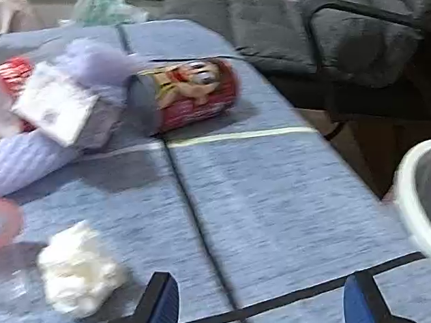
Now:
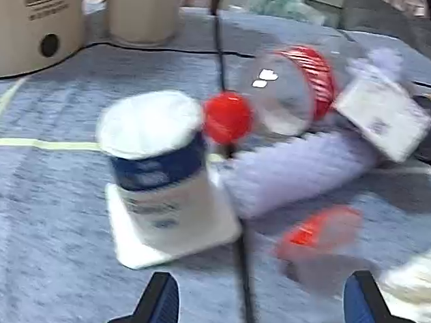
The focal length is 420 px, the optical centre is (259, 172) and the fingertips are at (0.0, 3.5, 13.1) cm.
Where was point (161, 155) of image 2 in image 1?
out of view
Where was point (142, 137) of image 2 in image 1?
out of view
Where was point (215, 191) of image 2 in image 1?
out of view
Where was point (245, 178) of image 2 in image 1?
out of view
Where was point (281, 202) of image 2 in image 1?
out of view
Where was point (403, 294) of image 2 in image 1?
[55, 271]
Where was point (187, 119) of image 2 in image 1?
out of view
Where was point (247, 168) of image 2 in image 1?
out of view
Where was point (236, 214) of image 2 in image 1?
out of view
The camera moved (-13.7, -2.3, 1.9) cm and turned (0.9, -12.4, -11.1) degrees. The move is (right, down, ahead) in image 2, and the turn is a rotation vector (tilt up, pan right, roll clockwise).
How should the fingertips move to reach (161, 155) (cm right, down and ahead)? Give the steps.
Match in image 1: out of view, so can't triangulate
Estimated depth ≈ 16.5 cm
Right of the camera = (x − centre x) × depth ÷ focal length = (161 − 259) × 16.5 ÷ 420 = -3.9 cm
Down from the camera = (y − centre y) × depth ÷ focal length = (155 − 172) × 16.5 ÷ 420 = -0.7 cm
Offset = (right, down, depth) − fingertips = (-3.9, -0.7, 16.5) − (0.0, 3.5, 13.1) = (-3.9, -4.2, 3.4) cm
Between the fingers? no
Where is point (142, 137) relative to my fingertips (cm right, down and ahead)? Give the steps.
Match in image 1: out of view, so can't triangulate
Estimated depth ≈ 16.9 cm
Right of the camera = (x − centre x) × depth ÷ focal length = (142 − 259) × 16.9 ÷ 420 = -4.7 cm
Down from the camera = (y − centre y) × depth ÷ focal length = (137 − 172) × 16.9 ÷ 420 = -1.4 cm
Offset = (right, down, depth) − fingertips = (-4.7, -1.4, 16.9) − (0.0, 3.5, 13.1) = (-4.7, -4.9, 3.8) cm
Between the fingers? no
